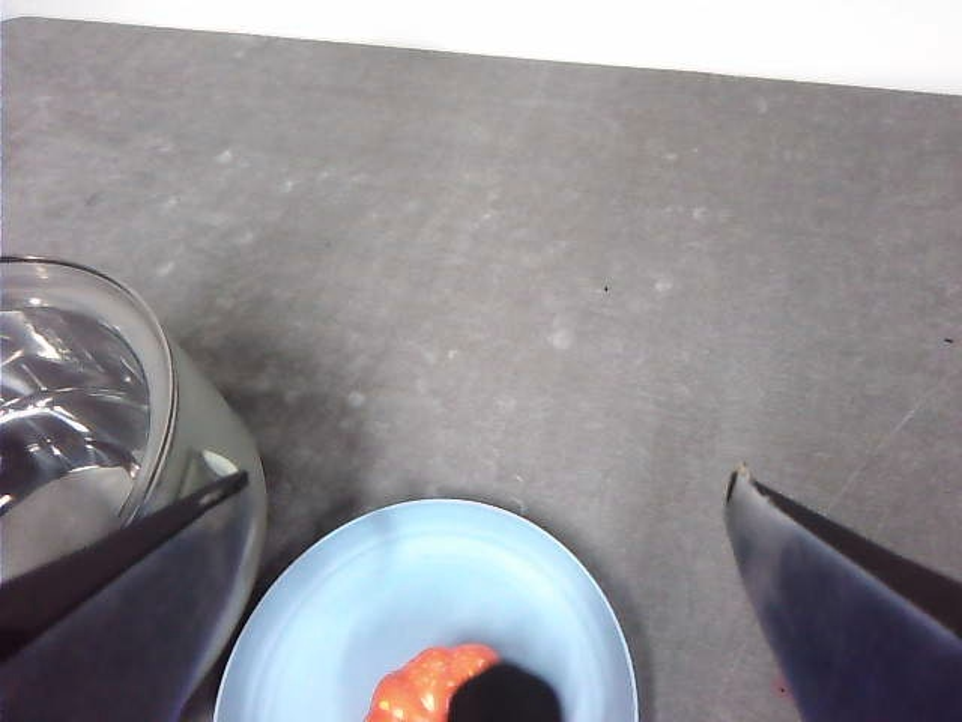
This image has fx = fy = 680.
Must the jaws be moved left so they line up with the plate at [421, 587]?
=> yes
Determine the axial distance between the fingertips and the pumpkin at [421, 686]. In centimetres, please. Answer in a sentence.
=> The forward offset of the pumpkin at [421, 686] from the gripper's fingertips along the approach axis is 10.6 centimetres.
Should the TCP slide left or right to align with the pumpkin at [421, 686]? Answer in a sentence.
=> To line up with the pumpkin at [421, 686], the gripper must shift left.
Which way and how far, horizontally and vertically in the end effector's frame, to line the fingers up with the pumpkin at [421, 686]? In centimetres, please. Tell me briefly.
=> It's 3.0 centimetres left and 16.4 centimetres down.
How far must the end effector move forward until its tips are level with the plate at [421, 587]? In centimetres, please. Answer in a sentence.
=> The fingertips would draw even with the plate at [421, 587] after a forward move of 18.6 centimetres.
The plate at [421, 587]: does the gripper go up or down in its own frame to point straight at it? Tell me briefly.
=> You'd move down.
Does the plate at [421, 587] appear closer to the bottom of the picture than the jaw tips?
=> Yes.
